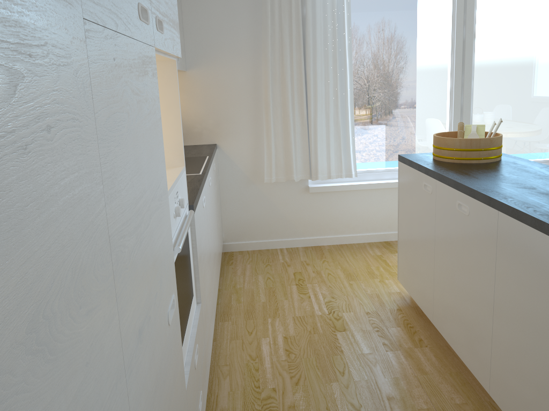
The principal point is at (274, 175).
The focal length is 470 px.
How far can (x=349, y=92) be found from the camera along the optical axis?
12.8 feet

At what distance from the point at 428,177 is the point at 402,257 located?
711 millimetres

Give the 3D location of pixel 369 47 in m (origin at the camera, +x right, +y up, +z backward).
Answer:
(0.80, 1.08, -3.98)

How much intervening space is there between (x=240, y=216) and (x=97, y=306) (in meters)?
3.40

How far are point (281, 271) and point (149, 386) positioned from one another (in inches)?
107

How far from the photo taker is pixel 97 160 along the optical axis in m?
0.73

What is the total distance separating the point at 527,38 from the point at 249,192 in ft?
8.90

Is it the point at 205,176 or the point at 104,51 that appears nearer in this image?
the point at 104,51

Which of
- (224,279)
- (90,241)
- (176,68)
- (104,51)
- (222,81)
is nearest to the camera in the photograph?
(90,241)

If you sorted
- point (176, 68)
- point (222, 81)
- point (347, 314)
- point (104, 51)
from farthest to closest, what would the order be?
point (222, 81), point (347, 314), point (176, 68), point (104, 51)

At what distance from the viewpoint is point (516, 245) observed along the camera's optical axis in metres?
1.74

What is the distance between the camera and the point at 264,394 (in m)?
2.23

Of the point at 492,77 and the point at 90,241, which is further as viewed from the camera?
the point at 492,77

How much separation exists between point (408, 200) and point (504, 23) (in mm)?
2160

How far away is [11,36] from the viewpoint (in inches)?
18.6

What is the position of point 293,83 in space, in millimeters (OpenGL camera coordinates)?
(153, 745, -3818)

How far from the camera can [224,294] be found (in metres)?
3.30

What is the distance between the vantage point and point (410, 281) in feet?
9.57

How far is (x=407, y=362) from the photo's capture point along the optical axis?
95.7 inches

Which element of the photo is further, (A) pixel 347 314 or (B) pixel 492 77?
(B) pixel 492 77

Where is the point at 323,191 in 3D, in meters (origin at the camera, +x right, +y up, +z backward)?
(0.42, -0.13, -4.04)

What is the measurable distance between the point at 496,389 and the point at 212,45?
3016mm

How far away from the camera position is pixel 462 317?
87.6 inches
